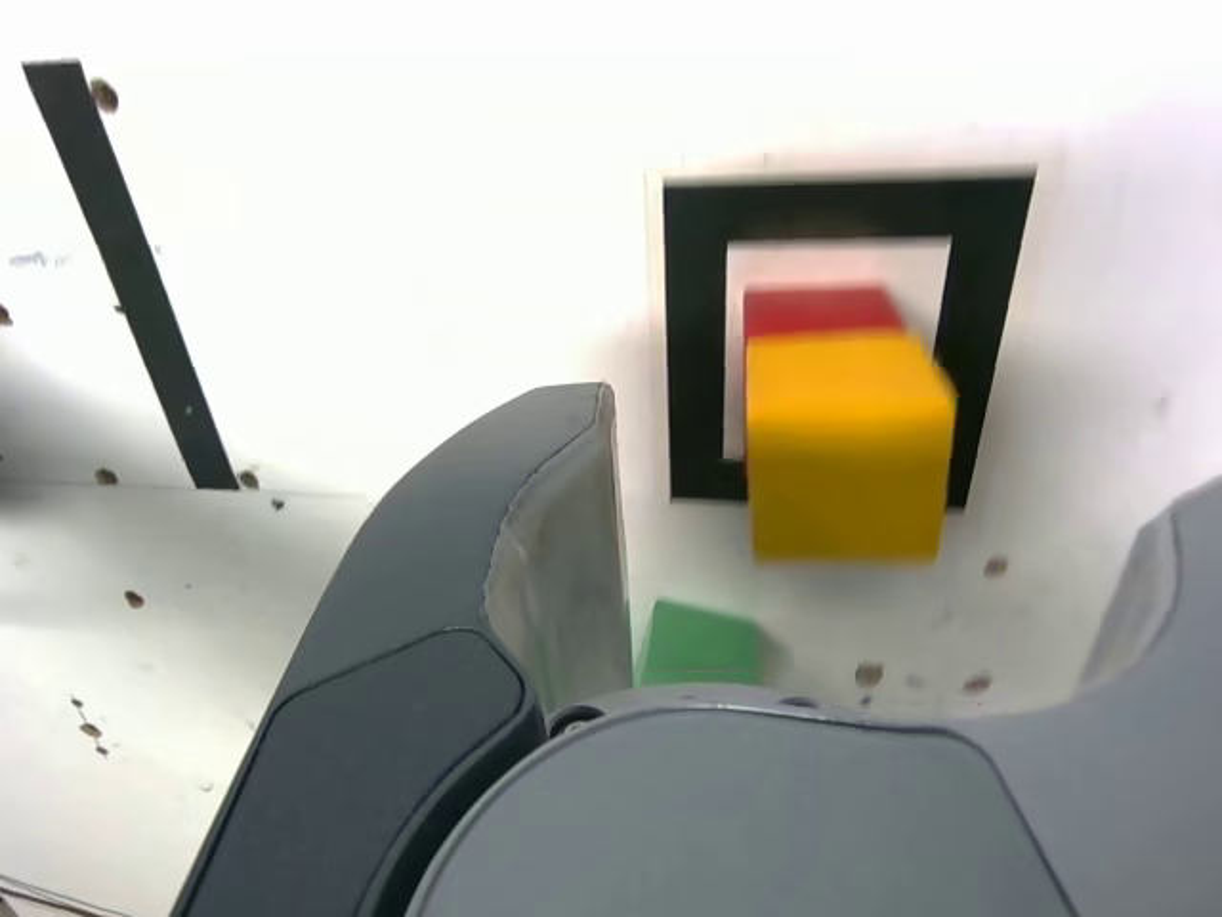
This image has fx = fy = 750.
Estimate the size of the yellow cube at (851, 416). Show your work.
Actual span ≈ 5.5 cm
Endpoints: (851, 333), (851, 558)
Apparent span = 558 - 333 = 225 px
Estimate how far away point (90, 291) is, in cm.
25.7
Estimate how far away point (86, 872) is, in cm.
47.6
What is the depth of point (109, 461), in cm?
29.5
